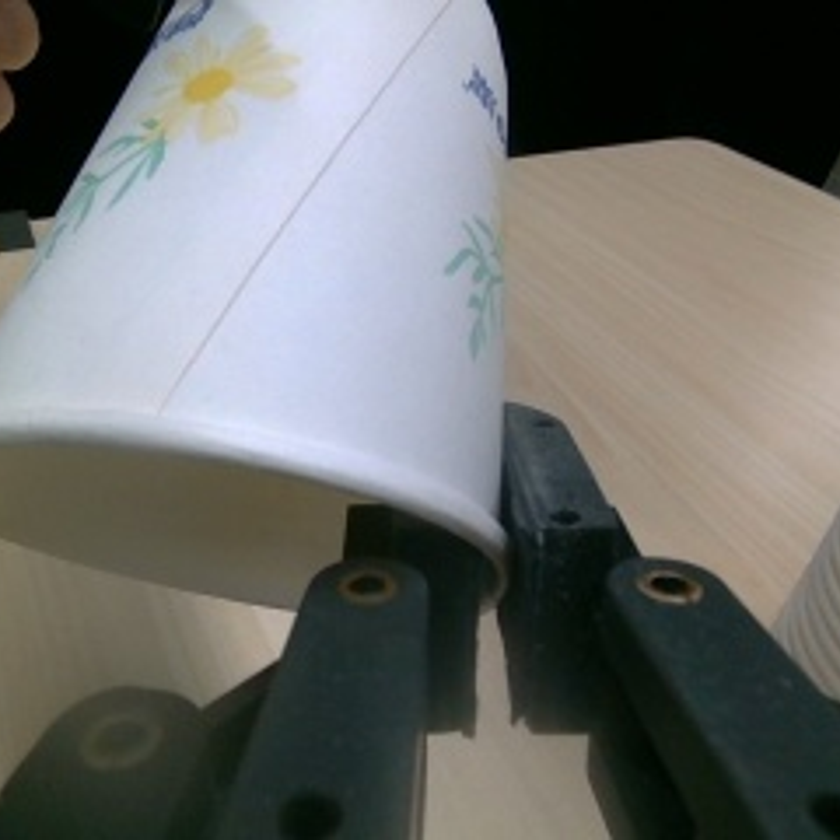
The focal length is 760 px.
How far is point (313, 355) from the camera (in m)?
0.075
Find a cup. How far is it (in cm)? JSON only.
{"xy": [232, 379], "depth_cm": 7.1}
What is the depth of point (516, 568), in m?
0.083
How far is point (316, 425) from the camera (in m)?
0.072
